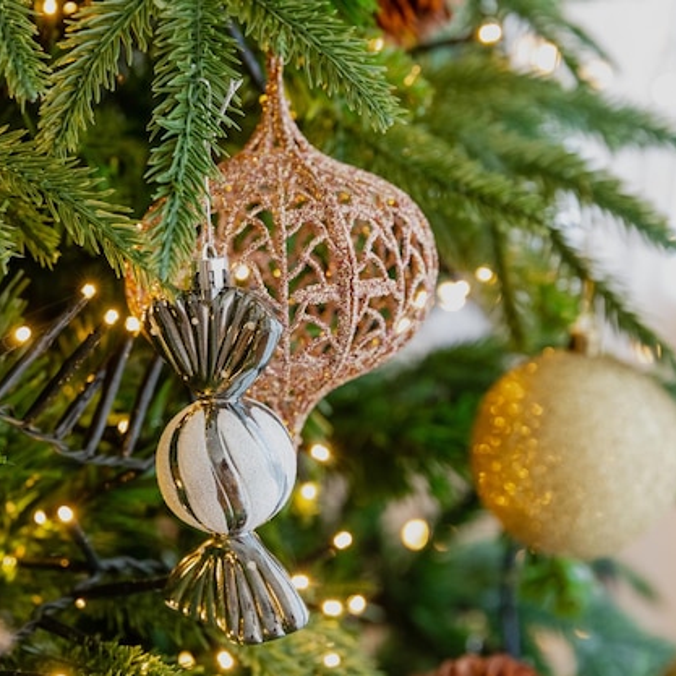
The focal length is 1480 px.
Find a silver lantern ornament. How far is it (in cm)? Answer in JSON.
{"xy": [226, 457], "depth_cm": 48.8}
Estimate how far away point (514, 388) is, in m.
0.67
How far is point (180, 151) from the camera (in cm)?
48.0
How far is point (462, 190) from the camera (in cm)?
61.2
